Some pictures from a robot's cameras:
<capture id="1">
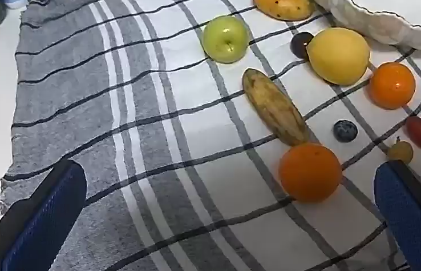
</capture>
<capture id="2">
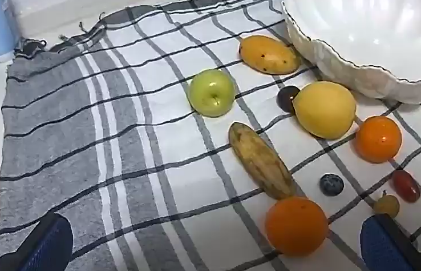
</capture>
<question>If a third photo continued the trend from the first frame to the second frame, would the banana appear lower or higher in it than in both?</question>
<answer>lower</answer>
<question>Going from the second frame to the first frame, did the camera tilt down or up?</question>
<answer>down</answer>
